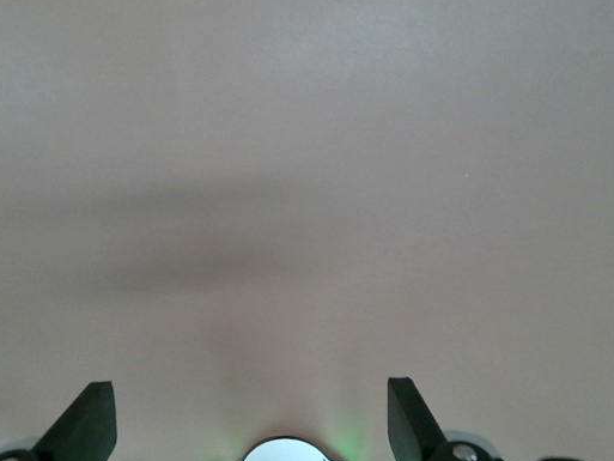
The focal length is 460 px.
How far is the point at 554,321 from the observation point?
2.228 feet

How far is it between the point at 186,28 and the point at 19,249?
38.4 centimetres

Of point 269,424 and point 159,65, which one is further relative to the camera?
point 269,424

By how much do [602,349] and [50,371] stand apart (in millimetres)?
818

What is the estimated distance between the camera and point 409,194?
24.45 inches

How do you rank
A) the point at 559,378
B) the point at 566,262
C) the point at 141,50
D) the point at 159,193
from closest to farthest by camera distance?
the point at 141,50 → the point at 159,193 → the point at 566,262 → the point at 559,378

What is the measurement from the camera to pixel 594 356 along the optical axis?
0.697 meters

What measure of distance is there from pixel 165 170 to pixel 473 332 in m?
0.488

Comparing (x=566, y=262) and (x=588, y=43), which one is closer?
(x=588, y=43)

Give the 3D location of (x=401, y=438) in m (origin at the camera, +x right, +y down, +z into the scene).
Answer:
(0.027, 0.060, 0.136)

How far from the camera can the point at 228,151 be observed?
0.598 meters

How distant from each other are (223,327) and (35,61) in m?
0.432

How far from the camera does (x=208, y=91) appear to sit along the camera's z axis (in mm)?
576

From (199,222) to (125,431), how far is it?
14.51 inches

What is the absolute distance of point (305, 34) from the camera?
0.560 m

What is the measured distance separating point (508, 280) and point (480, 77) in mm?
280

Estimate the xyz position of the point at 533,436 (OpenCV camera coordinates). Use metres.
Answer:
(0.347, 0.317, 0.734)

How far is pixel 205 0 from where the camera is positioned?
1.791 ft

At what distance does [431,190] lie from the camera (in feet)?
2.036

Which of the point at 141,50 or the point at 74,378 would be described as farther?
the point at 74,378

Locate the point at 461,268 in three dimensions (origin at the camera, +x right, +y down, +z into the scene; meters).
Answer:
(0.213, 0.053, 0.653)

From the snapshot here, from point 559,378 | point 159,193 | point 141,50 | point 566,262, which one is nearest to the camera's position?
point 141,50

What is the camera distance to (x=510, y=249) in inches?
25.46
